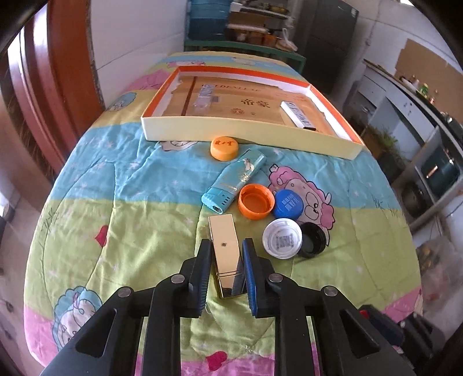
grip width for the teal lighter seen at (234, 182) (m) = 0.025
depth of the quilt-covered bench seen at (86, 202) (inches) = 5.4
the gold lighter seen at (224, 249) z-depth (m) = 0.112
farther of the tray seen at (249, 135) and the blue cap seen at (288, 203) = tray
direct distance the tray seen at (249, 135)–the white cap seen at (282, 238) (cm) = 12.2
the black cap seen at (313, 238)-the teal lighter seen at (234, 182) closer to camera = black cap
